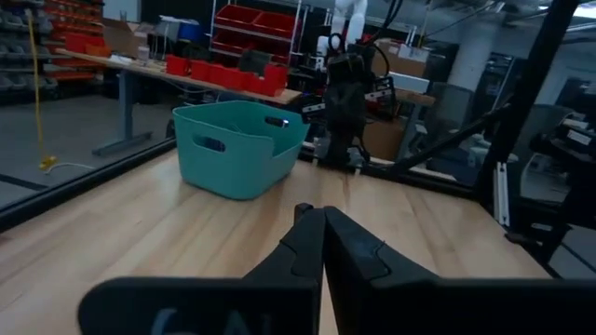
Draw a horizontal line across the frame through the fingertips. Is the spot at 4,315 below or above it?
Below.
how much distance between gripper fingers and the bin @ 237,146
Around 37.0 centimetres.
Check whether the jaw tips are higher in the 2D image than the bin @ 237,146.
No.
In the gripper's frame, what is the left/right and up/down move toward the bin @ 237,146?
Left: 10.6 centimetres / down: 6.8 centimetres.
